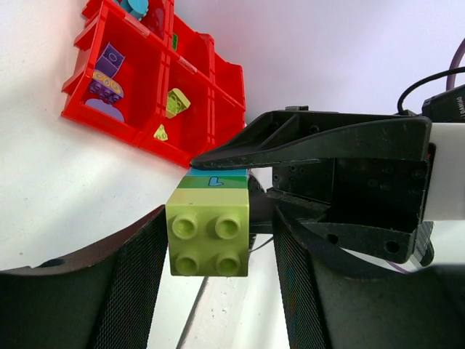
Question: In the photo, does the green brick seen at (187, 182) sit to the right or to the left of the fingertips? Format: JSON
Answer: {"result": "left"}

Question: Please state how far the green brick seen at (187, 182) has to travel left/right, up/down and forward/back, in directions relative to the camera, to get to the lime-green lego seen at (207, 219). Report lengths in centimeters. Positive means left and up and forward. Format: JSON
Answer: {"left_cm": -1.1, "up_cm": -1.4, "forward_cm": -2.4}

